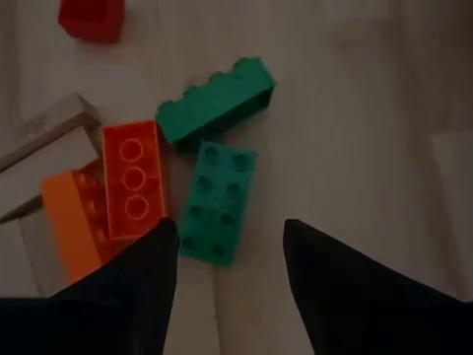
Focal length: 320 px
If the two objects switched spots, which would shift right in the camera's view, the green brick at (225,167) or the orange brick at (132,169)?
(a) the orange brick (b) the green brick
a
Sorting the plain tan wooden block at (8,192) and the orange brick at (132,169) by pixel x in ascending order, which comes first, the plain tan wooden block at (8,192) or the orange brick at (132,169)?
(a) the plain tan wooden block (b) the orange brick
a
